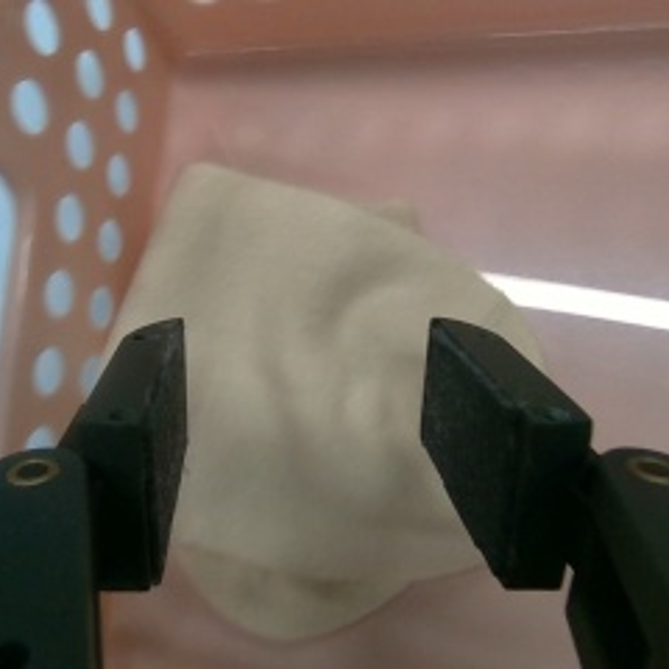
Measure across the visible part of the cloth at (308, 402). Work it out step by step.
Physical size ≈ 9.5 cm
Edges: (246, 629), (363, 207)
Size in pixels = √((363 − 246)² + (629 − 207)²) = 438 px
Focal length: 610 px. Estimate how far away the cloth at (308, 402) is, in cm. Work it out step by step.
Depth = focal length × physical size ÷ size in pixels = 610 × 9.5 ÷ 438 = 13.2 cm
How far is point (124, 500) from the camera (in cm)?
7.2
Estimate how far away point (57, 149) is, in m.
0.11
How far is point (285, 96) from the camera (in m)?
0.15
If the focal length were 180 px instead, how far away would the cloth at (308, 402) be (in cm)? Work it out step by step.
Depth = focal length × physical size ÷ size in pixels = 180 × 9.5 ÷ 438 = 3.9 cm
